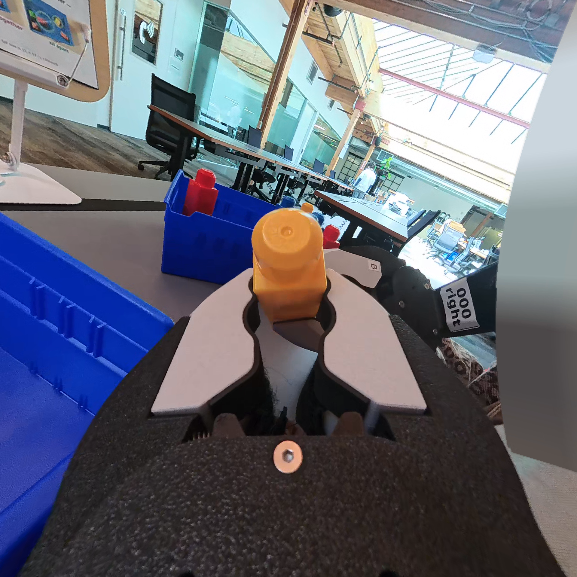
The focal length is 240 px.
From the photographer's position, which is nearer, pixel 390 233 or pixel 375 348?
pixel 375 348

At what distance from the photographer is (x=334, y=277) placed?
11.6 centimetres

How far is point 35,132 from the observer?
2.610m

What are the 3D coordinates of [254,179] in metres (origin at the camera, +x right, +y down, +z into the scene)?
(-0.532, -1.689, 3.742)

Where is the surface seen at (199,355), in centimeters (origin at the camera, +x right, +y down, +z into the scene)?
(-2.9, 2.1, 7.8)

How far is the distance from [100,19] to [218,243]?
14.96 inches

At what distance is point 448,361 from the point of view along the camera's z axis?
29.1cm

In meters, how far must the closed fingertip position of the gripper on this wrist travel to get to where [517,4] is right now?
4.814

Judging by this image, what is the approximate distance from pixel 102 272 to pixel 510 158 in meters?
6.949

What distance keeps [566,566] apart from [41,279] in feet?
1.140

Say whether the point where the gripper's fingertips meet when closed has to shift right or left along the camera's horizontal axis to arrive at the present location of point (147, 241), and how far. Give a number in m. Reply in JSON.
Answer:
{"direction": "left", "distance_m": 0.227}

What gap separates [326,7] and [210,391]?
18.662 feet

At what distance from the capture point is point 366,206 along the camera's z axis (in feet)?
8.485

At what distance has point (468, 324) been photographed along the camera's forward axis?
0.601ft

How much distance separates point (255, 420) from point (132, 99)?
566.8cm

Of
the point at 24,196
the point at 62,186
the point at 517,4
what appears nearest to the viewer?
the point at 24,196

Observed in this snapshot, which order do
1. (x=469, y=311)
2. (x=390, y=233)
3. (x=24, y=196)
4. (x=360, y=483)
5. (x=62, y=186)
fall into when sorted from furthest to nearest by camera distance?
(x=390, y=233) → (x=62, y=186) → (x=24, y=196) → (x=469, y=311) → (x=360, y=483)

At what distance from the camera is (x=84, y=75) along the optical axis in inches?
13.91

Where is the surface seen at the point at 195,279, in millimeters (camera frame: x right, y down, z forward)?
(-137, -14, 357)

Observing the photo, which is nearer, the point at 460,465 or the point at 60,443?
the point at 460,465

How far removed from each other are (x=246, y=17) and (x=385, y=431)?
6479 millimetres

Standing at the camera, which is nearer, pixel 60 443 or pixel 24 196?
pixel 60 443

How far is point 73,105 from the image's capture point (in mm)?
3502

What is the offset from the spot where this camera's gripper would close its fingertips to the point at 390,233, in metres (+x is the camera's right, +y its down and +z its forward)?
(0.725, -0.379, 1.578)

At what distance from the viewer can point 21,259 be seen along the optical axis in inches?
5.78

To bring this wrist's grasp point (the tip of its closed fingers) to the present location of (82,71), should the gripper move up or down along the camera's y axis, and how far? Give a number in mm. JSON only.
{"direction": "up", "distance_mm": 304}

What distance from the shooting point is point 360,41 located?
4729 millimetres
